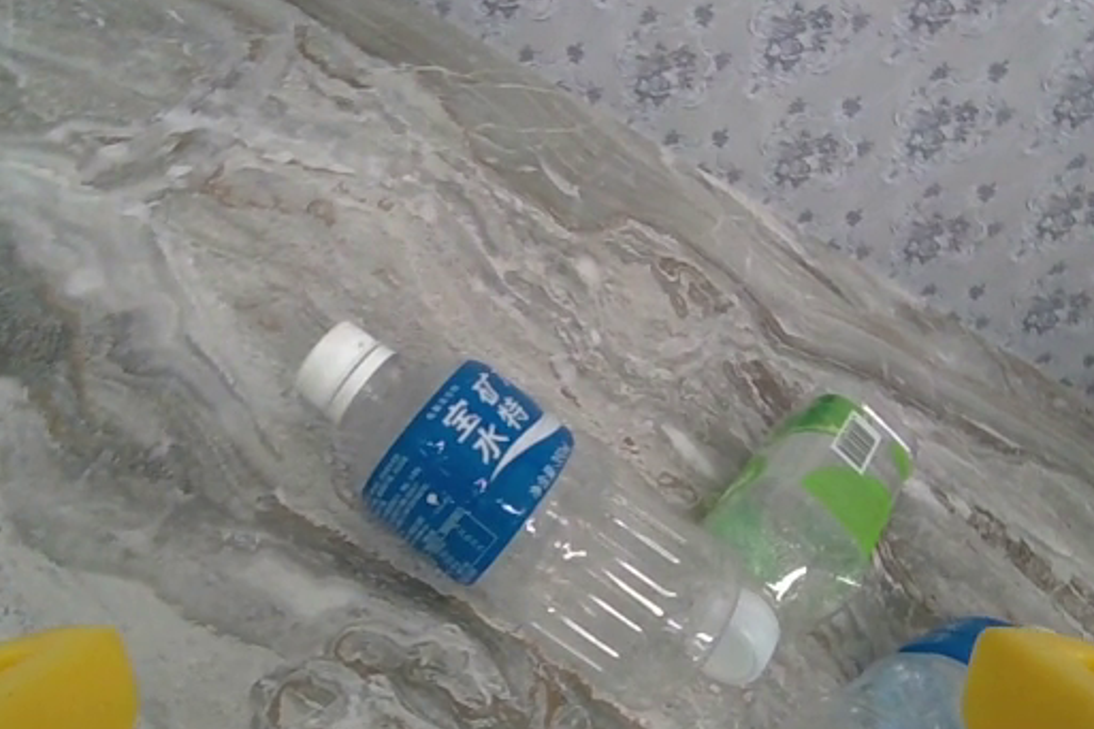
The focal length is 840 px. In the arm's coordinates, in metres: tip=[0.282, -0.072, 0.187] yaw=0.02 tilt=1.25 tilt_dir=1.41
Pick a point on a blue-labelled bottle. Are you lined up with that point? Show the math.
Blue-labelled bottle: pixel (574, 553)
Going straight down, the gripper lands: below the picture
Error right in the picture ≈ 0.073 m
Error up in the picture ≈ 0.097 m
Picture right, in the arm's axes = (cos(yaw), sin(yaw)) = (cos(0.02), sin(0.02)) = (1.000, 0.020)
Picture up, in the arm's axes = (-sin(yaw), cos(yaw)) = (-0.020, 1.000)
Move = error right × picture right + error up × picture up = 0.073 × (1.000, 0.020) + 0.097 × (-0.020, 1.000) = (0.071, 0.098) m
Target = tip + move = (0.282, -0.072) + (0.071, 0.098) = (0.353, 0.026) m
Length of the move = √(0.071² + 0.098²) = 0.121 m
Lined up (within 0.02 m)? 0.121 ≥ 0.02, so no
